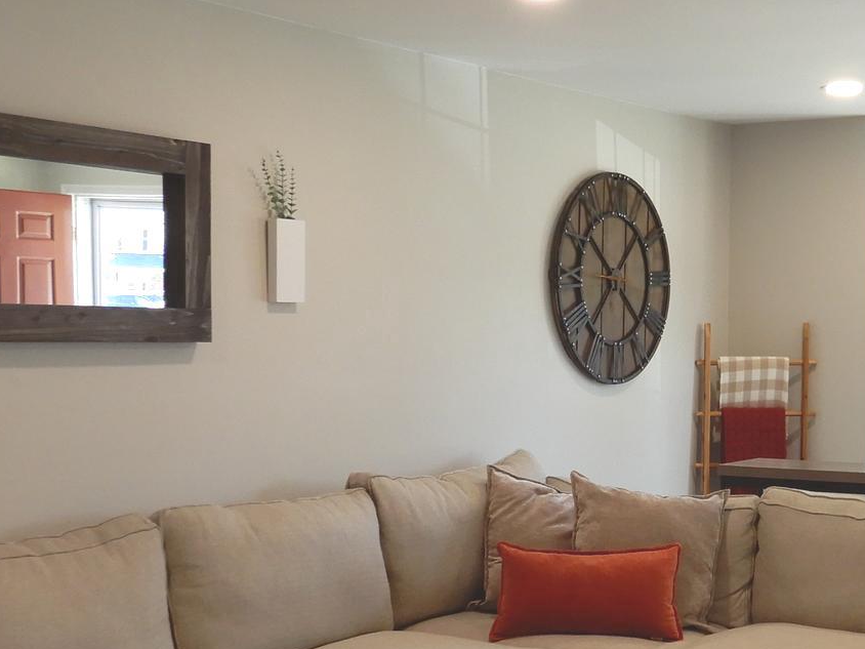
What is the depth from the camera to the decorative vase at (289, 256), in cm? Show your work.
Edge pixels: (286, 217), (286, 305)
Real size across the view ≈ 28.6 cm
Size in the image = 305 − 217 = 88 px
Focal length ≈ 1460 px
Distance = focal length × real size / size in the image = 1460 × 28.6 / 88 = 474.5 cm
